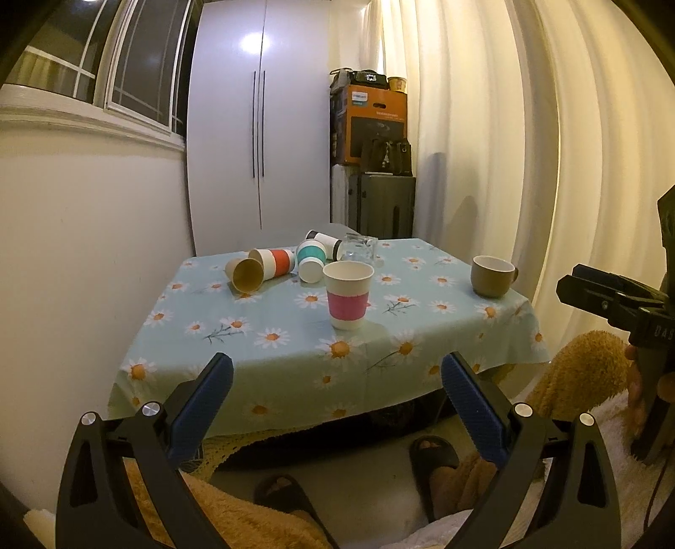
How much distance separates the camera from the white wardrobe at (257, 127), in meters? -> about 1.48 metres
From this vantage point, how far off is the brown mug at (491, 275), in meters? -> about 0.47 metres
Camera-to-light blue daisy cloth at (295, 351) range, in meters? -> about 0.35 metres
distance the white wardrobe at (257, 127) and the brown mug at (491, 275)
In meters, please. -> about 1.68 metres
How far is the spot at (463, 237) from me, looking through this camera, in meters? -> about 1.23 metres
How far from the camera would you say the spot at (333, 169) is, in meters? -> about 1.75 metres
please estimate depth for the spot at (276, 72)
In meters, please. -> about 1.34 metres
